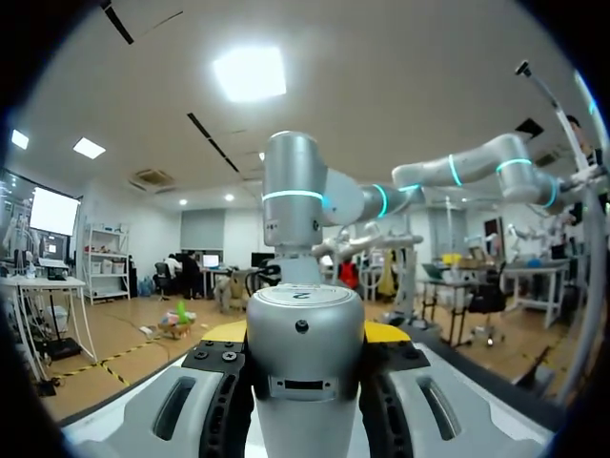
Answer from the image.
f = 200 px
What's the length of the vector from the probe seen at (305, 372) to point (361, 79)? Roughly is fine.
2.2m

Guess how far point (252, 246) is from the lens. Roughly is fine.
4.9m

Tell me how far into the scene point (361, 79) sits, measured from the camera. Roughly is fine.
1.5m

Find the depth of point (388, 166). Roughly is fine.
3.3m

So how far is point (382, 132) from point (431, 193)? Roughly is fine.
2.5m

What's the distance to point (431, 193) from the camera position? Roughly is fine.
4.0m

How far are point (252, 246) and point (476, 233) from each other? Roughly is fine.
5.7m

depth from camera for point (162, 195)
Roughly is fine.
4.0m

